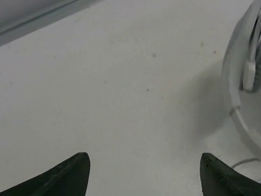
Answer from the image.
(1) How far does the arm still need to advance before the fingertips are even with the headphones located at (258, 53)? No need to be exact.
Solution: Counting only the direction the gripper points, the headphones located at (258, 53) is ahead of the jaw tips by 16 centimetres.
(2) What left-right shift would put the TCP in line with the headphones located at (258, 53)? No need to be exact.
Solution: The side-to-side move that centers the gripper on the headphones located at (258, 53) is 12 centimetres right.
